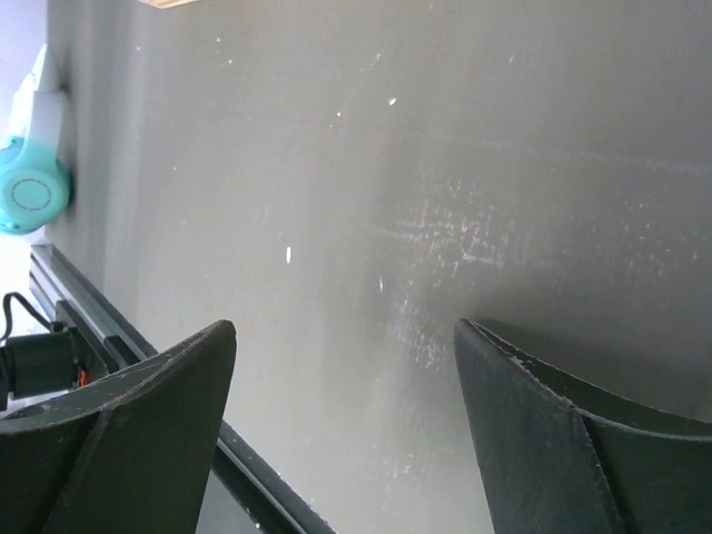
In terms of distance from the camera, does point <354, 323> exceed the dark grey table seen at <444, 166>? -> Yes.
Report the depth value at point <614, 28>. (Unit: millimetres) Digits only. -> 117
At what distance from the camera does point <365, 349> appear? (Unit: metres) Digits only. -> 0.185
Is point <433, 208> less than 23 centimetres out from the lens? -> Yes.
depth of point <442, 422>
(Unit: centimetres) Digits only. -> 16.0
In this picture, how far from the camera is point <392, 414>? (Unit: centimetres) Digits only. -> 17.6
